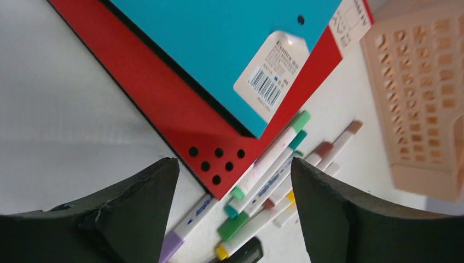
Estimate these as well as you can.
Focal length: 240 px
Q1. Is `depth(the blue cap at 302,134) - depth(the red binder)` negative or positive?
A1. positive

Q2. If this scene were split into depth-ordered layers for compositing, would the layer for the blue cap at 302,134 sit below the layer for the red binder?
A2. yes

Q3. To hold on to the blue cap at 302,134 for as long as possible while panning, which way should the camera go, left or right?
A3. right

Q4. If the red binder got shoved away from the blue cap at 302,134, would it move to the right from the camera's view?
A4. no

